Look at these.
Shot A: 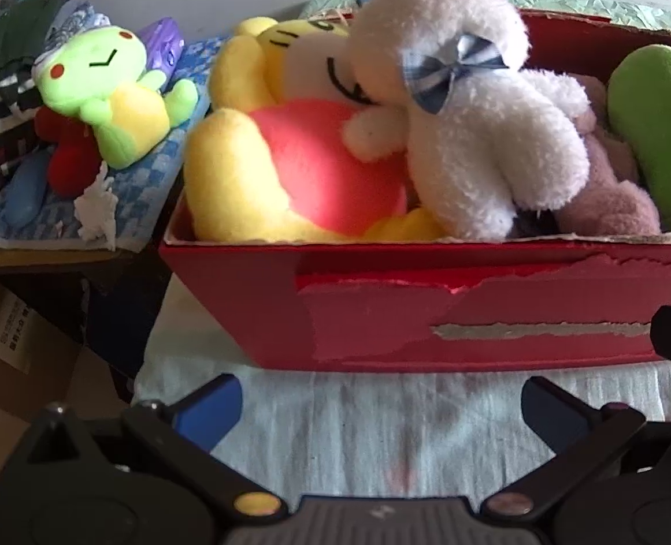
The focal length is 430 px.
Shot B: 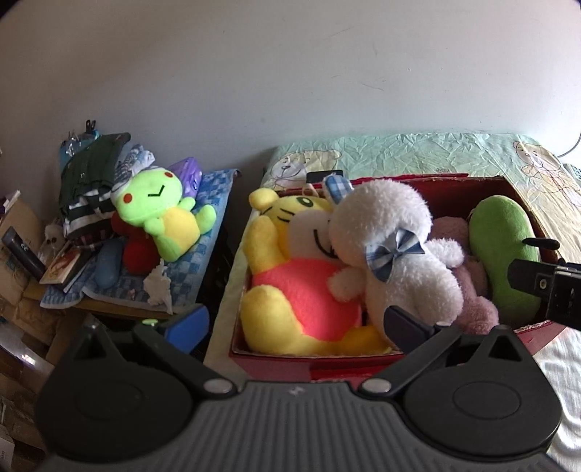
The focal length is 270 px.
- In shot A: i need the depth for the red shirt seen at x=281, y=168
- Approximately 17 centimetres.
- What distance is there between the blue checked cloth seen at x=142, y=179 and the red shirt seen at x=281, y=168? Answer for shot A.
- Approximately 32 centimetres.
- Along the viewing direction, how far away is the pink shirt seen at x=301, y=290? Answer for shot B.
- Approximately 20 centimetres.
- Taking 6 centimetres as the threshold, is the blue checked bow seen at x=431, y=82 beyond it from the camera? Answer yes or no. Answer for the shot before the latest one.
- Yes.
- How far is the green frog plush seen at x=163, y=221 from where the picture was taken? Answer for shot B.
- Approximately 42 centimetres.
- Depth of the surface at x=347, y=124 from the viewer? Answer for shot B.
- Approximately 63 centimetres.
